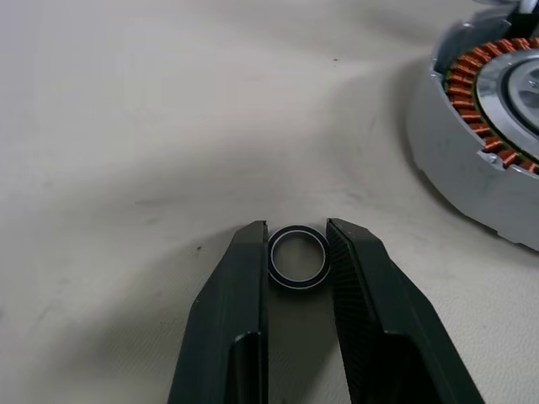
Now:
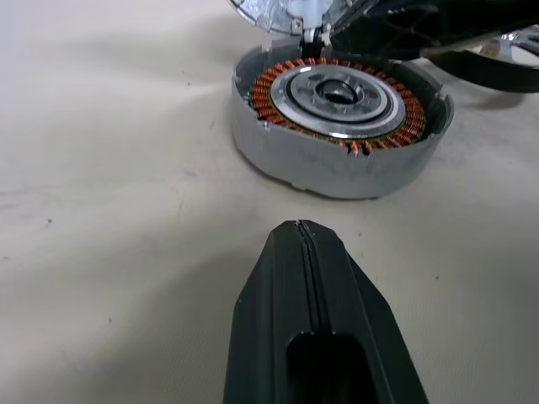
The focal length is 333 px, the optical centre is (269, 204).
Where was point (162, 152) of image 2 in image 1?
[317, 161]
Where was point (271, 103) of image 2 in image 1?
[477, 111]
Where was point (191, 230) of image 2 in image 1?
hidden
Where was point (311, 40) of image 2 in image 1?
[529, 11]
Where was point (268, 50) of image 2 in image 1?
[467, 25]
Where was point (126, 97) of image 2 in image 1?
[263, 75]
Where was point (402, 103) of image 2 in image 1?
out of view
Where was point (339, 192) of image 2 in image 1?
out of view
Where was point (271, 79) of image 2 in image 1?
[473, 72]
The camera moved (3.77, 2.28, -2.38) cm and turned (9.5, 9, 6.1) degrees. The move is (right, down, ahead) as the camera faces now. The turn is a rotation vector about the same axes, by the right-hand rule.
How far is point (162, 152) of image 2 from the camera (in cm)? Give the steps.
Match in image 1: (317, 161)
Lens distortion: small
Corrected for the turn = (317, 161) rotated by (-9.5, -9, -6.1) degrees = (262, 215)
Shift in x = 262 - 162 = 100 px
Pixels from centre = 262 - 269 = -7 px
Depth = (focal length * move right - pixels from centre * move ahead) / shift = (333 * 3.77 - (-7) * (-2.38)) / 100 = (1255.41 - 16.66) / 100 = 1238.75 / 100 = 12.4 cm
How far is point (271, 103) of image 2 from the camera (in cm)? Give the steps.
Match in image 1: (477, 111)
Lens distortion: small
Corrected for the turn = (477, 111) rotated by (-9.5, -9, -6.1) degrees = (398, 157)
Shift in x = 398 - 271 = 127 px
Pixels from centre = 398 - 269 = 129 px
Depth = (focal length * move right - pixels from centre * move ahead) / shift = (333 * 3.77 - 129 * (-2.38)) / 127 = (1255.41 - (-307.02)) / 127 = 1562.43 / 127 = 12.3 cm
